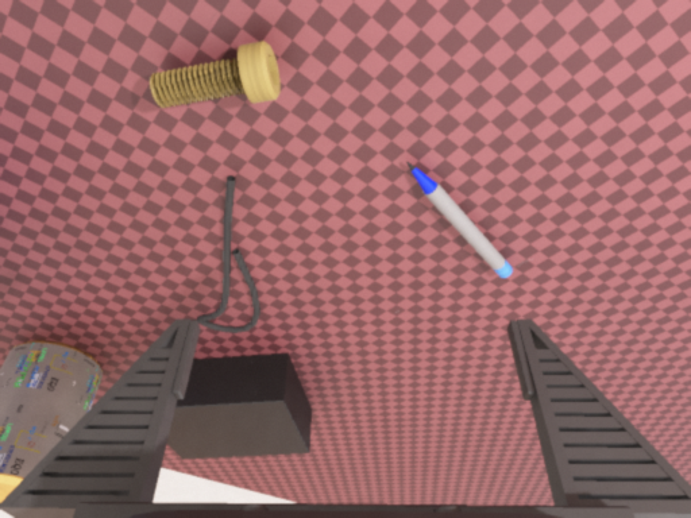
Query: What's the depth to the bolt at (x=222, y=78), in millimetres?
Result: 224 millimetres
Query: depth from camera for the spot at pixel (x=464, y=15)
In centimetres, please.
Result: 22 centimetres
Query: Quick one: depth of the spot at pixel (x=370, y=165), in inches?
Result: 11 inches
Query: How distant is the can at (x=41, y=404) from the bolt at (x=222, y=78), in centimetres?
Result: 30 centimetres
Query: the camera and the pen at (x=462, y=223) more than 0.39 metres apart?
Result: Nope
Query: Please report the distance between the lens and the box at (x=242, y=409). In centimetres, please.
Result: 41 centimetres
